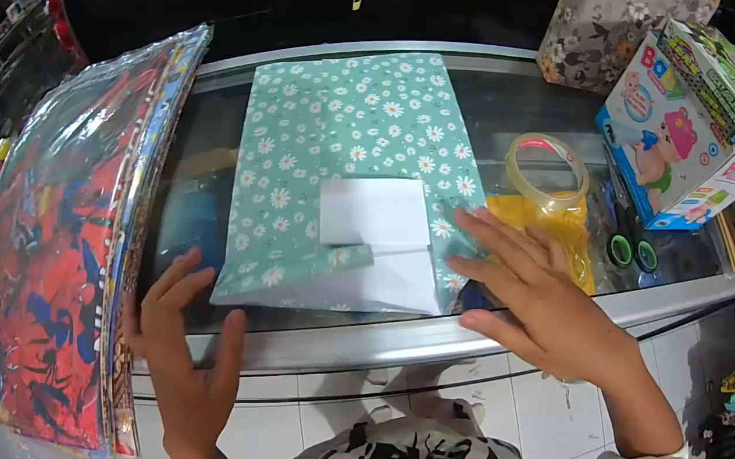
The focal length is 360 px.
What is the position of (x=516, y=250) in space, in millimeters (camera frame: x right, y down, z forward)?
(103, 13, 232)

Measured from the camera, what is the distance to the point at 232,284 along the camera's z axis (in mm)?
233

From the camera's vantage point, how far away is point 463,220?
0.257 m

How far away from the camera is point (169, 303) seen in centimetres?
19.1

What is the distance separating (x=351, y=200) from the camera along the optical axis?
29.1 centimetres

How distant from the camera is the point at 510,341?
0.216m

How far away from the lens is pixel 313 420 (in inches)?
44.55

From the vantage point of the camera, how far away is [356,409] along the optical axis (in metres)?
1.153

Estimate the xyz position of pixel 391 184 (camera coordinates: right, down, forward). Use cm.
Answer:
(2.0, -3.8, 30.1)

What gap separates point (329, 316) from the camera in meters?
0.365

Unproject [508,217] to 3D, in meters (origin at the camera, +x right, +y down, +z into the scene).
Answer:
(0.202, -0.020, 0.489)

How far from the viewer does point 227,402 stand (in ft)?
0.698
